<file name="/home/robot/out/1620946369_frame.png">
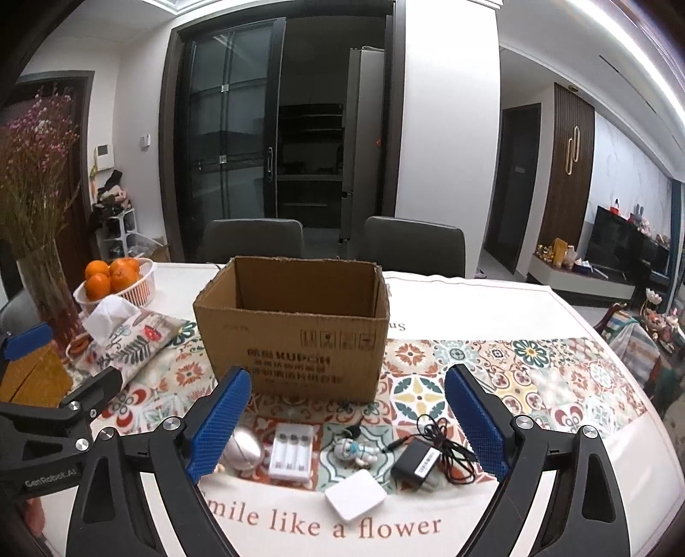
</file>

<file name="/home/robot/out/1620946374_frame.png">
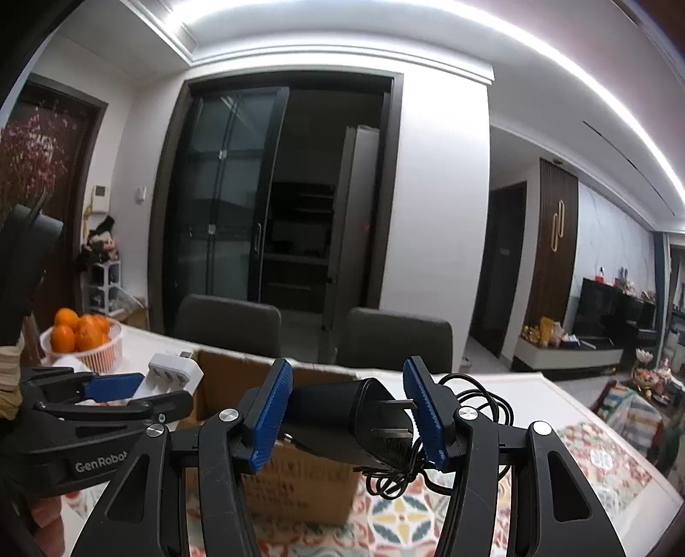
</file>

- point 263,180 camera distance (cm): 142.4
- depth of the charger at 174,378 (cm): 15.1
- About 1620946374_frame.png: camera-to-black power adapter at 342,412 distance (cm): 8.9
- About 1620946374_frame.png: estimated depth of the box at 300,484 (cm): 20.0
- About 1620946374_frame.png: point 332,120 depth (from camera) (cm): 229.0
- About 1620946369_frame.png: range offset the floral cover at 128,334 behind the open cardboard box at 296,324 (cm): 5.8
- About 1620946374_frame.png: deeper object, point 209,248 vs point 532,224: point 532,224
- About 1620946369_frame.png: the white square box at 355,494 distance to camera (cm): 21.1
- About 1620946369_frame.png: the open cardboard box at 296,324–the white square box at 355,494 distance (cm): 19.1
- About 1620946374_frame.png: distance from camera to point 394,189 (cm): 134.6
